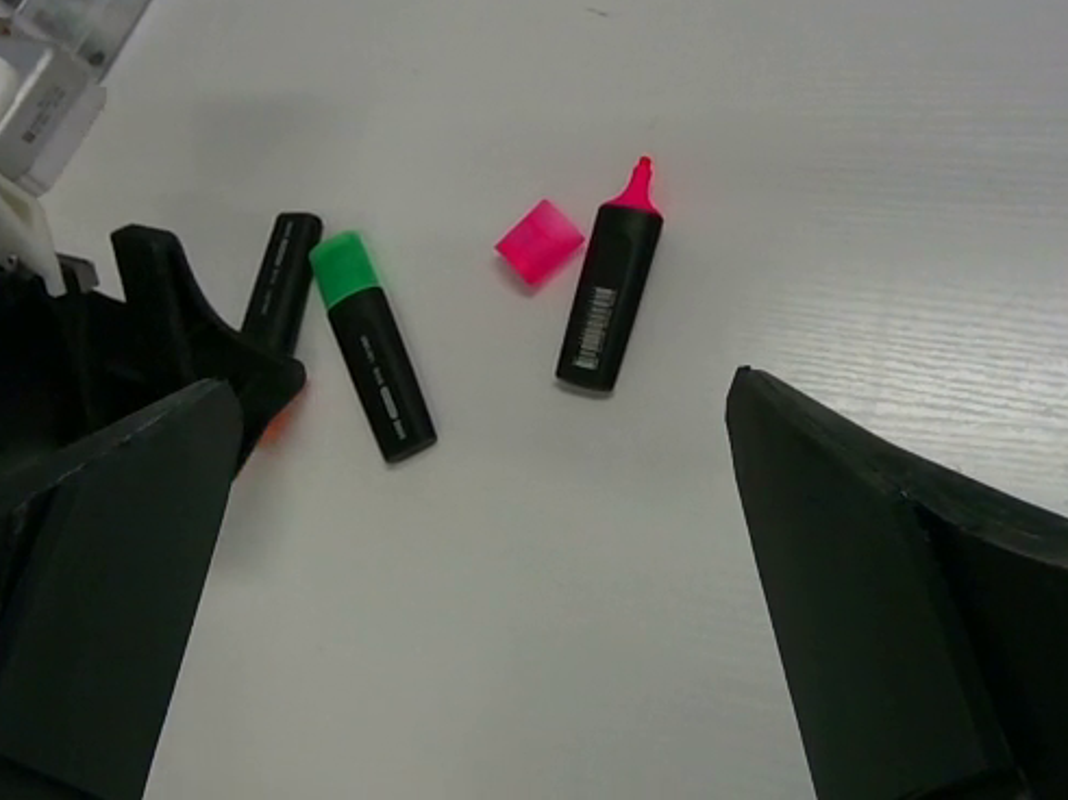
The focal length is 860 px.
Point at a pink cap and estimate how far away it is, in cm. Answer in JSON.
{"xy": [547, 235], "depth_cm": 35.5}
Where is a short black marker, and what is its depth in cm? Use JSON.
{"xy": [349, 288], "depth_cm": 37.2}
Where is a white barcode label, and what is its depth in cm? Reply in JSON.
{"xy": [601, 301], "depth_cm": 33.6}
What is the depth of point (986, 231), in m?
0.31
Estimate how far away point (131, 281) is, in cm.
27.9
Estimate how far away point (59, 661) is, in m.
0.09
